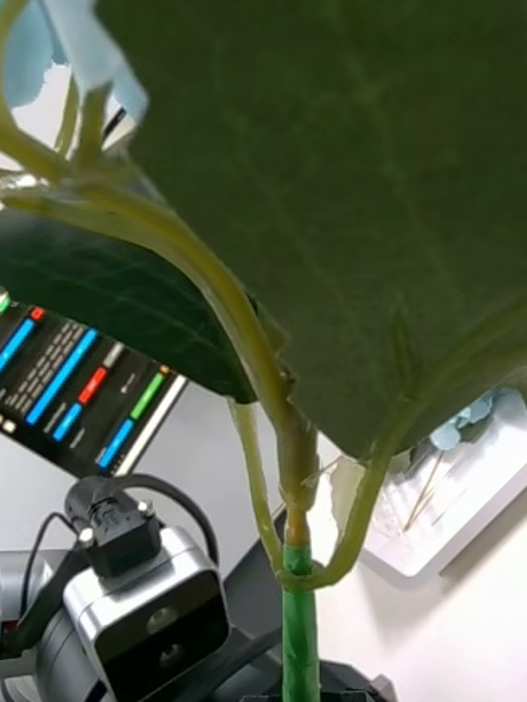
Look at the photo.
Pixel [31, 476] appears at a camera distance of 192.8 centimetres.
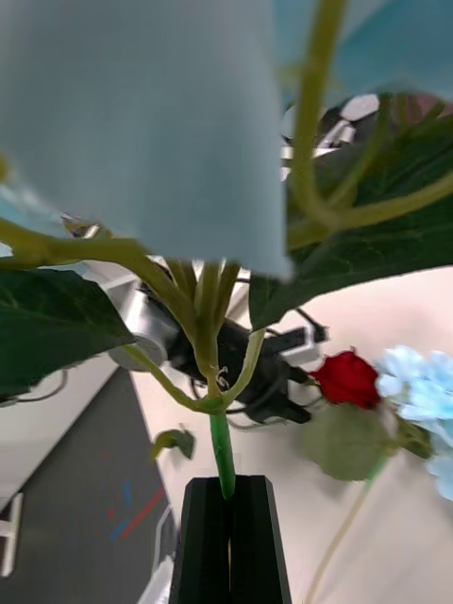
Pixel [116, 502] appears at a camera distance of 193.6 centimetres.
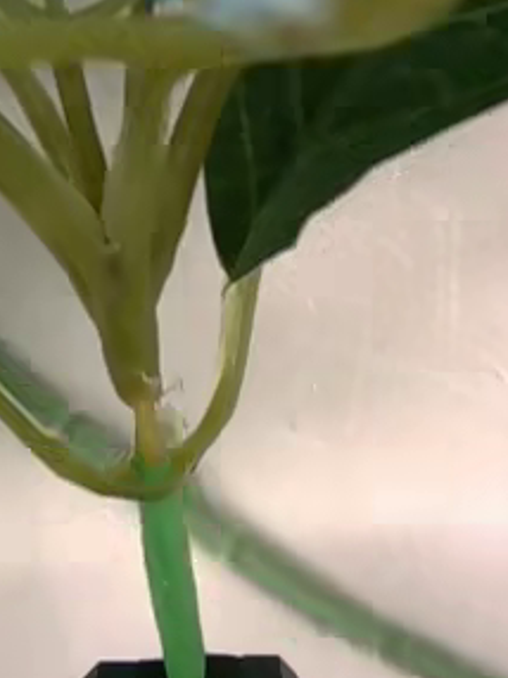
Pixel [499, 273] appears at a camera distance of 13.7 centimetres.
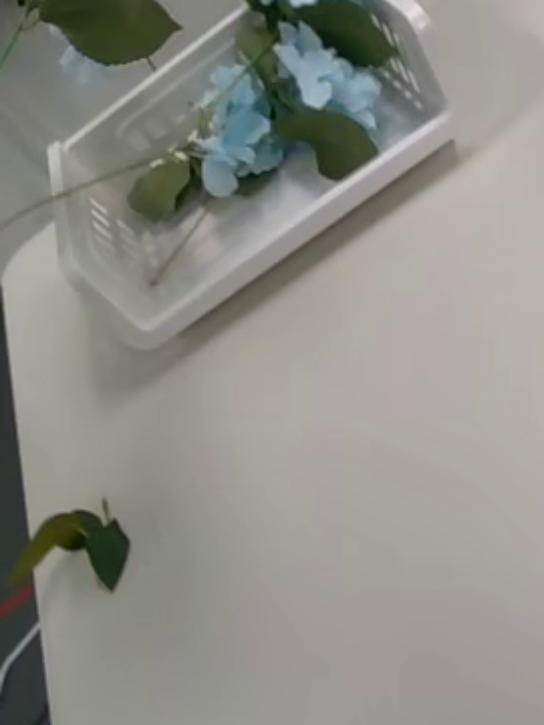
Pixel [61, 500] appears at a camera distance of 70.1 centimetres.
